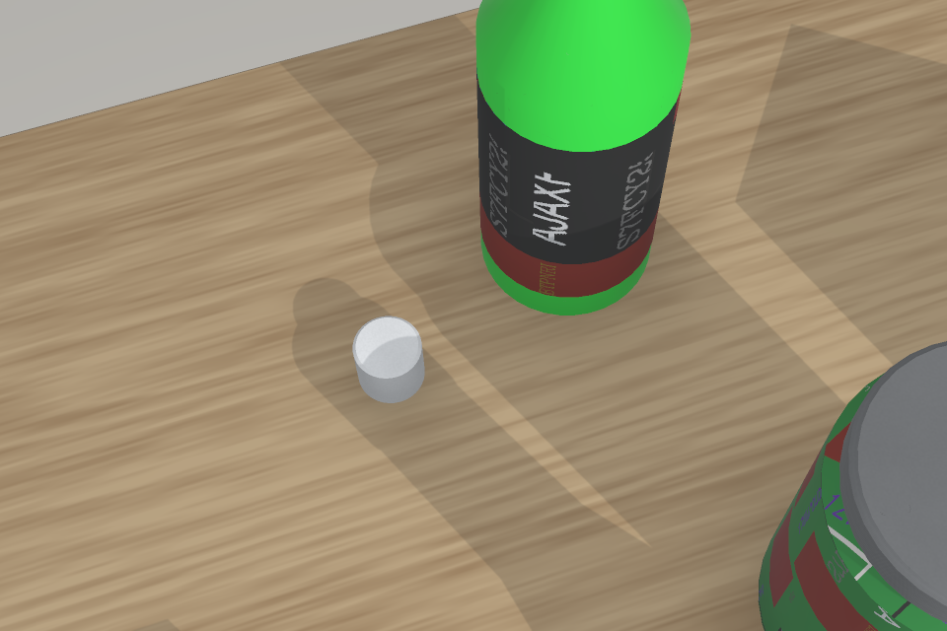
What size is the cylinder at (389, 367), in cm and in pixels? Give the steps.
Physical size ~ 3.2 cm
Edge pixels: (384, 316), (393, 402)
Size in pixels = sqrt((393 - 384)**2 + (402 - 316)**2) = 86 px
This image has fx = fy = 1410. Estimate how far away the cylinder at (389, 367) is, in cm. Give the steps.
Depth = focal length * physical size / size in pixels = 1410 * 3.2 / 86 = 52.5 cm
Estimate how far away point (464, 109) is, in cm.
58.3
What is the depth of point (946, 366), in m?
0.381
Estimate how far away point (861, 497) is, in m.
0.365
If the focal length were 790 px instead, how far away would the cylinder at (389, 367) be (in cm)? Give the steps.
Depth = focal length * physical size / size in pixels = 790 * 3.2 / 86 = 29.4 cm
